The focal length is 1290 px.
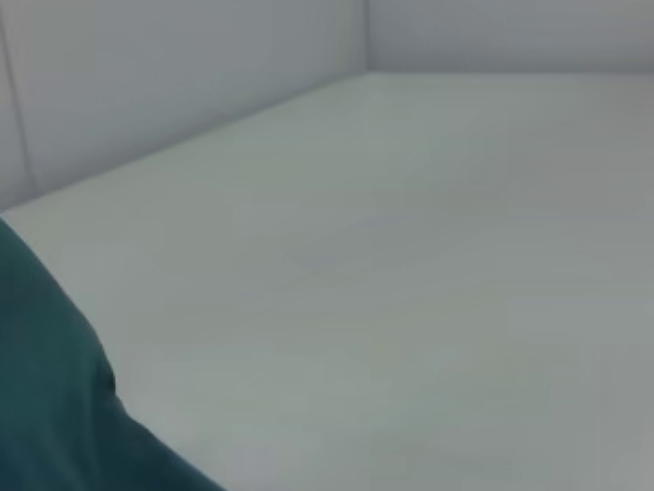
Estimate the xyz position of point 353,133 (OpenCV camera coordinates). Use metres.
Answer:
(0.021, -0.087, 1.014)

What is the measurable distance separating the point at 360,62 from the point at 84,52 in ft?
1.074

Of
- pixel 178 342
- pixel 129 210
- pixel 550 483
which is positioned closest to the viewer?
pixel 550 483

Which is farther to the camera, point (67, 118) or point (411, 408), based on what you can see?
point (67, 118)

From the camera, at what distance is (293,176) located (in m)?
0.906

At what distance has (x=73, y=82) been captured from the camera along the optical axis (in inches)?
36.98

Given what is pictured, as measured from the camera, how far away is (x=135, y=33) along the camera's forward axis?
978 mm

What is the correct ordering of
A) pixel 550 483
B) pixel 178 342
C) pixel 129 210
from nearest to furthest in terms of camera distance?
pixel 550 483
pixel 178 342
pixel 129 210

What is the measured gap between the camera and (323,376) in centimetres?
55.0

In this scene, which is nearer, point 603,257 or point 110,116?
point 603,257

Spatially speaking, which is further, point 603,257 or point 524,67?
point 524,67

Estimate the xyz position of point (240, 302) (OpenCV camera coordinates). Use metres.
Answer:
(-0.045, 0.030, 0.674)

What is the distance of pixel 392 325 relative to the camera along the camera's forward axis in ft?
1.960

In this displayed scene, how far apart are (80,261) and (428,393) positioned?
32.8 centimetres

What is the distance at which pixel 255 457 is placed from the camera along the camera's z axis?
48.7 cm

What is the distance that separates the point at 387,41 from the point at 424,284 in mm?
584

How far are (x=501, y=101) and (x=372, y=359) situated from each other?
528 mm

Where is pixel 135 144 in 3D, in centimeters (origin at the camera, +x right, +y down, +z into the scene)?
(-14.8, -7.9, 99.9)

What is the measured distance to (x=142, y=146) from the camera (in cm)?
100.5

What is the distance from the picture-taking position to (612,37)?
3.456 ft

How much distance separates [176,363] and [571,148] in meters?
0.378

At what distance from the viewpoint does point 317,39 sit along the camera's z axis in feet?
3.759

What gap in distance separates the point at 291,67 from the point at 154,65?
0.163m
